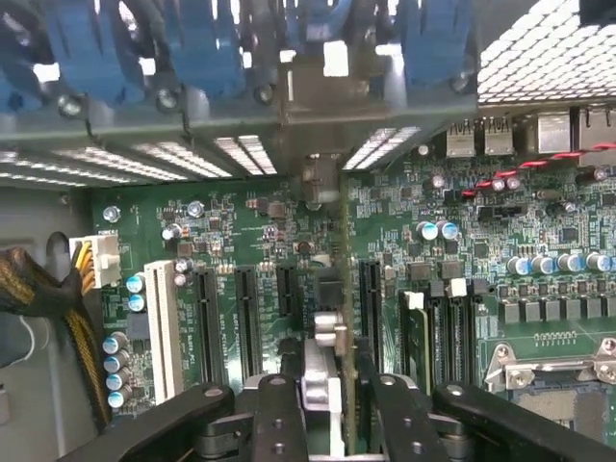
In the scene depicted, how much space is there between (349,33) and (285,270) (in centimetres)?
12.0

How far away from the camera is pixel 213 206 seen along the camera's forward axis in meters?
0.19

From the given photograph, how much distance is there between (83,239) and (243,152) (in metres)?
0.10

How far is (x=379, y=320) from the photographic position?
0.18 meters

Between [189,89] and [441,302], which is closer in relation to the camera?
[189,89]

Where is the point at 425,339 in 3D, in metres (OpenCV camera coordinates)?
(0.050, 0.044, 0.160)

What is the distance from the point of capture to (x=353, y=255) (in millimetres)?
188

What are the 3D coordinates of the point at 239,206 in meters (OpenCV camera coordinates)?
(-0.033, -0.014, 0.187)

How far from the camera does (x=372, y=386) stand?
0.10 meters

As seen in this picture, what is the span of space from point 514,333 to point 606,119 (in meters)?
0.11

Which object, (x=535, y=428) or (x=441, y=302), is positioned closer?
(x=535, y=428)

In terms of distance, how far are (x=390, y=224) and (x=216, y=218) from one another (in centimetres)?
8.6

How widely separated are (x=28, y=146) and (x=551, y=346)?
231mm

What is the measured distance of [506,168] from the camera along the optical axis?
7.32 inches

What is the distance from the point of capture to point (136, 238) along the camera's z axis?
7.35 inches

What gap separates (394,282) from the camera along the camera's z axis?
0.19m

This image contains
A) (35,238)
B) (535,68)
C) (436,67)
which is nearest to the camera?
(436,67)

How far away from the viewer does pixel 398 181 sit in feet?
0.61

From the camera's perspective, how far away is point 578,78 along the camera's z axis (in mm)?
127

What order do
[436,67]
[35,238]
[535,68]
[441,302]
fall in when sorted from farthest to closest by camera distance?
[441,302]
[35,238]
[535,68]
[436,67]

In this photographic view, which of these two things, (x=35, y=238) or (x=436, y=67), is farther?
(x=35, y=238)

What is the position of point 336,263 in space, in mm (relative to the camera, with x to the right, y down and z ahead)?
(14, 14, 188)

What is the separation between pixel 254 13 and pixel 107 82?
0.03m
